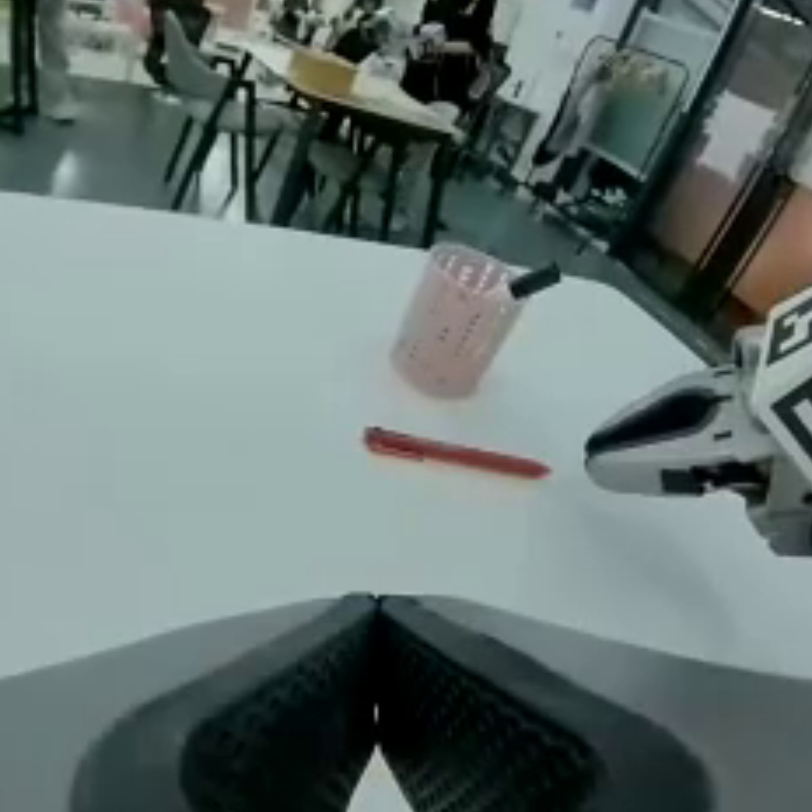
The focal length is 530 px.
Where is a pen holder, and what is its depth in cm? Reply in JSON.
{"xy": [456, 323], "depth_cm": 39.8}
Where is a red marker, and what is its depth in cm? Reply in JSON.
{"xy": [386, 442], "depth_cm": 36.1}
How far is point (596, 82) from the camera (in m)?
3.87
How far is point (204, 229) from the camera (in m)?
0.54
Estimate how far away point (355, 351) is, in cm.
44.5
